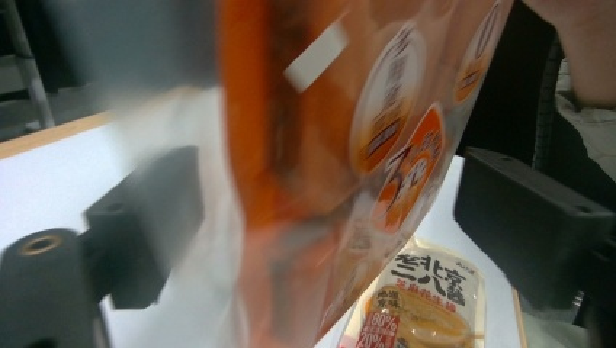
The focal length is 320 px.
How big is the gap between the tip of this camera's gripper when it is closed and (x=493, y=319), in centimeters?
23.4

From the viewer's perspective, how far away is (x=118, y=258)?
0.227ft

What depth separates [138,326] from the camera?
0.665 feet

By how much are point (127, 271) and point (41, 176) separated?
13.28 inches

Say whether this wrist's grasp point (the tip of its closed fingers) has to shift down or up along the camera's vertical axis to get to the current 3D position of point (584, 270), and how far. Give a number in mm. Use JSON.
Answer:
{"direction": "down", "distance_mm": 22}

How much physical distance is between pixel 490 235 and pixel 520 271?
0.010m

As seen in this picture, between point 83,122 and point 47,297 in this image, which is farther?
point 83,122

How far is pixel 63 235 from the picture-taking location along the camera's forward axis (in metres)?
0.065

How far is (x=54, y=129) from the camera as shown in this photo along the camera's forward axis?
0.426m

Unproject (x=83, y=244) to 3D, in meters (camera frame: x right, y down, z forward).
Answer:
(-0.046, 0.015, 0.065)

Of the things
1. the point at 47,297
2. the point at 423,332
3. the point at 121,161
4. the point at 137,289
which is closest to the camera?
the point at 47,297

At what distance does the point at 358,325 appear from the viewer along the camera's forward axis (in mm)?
221

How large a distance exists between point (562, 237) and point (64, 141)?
0.469 metres

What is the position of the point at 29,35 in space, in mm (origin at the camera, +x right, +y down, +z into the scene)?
(-1279, -639, 1442)

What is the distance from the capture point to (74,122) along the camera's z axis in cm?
44.9

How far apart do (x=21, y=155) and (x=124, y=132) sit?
4.23 inches

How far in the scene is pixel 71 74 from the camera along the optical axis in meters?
1.991

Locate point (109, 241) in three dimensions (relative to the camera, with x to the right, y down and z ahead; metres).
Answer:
(-0.043, 0.015, 0.068)

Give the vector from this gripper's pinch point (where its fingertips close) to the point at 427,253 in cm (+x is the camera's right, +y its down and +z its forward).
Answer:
(10.2, 7.5, 17.2)

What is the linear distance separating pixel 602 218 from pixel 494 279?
0.276 m

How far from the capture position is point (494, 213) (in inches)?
2.90

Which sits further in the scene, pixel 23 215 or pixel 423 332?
pixel 23 215

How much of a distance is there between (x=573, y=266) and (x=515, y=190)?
0.017m

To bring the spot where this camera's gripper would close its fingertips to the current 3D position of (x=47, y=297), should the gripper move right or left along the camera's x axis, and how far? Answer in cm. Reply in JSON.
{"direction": "left", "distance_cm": 4.7}

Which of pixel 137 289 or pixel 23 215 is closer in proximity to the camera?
pixel 137 289

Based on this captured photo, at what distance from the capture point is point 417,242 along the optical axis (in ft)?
0.971

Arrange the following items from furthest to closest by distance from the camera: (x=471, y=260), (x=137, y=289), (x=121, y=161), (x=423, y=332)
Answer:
1. (x=121, y=161)
2. (x=471, y=260)
3. (x=423, y=332)
4. (x=137, y=289)
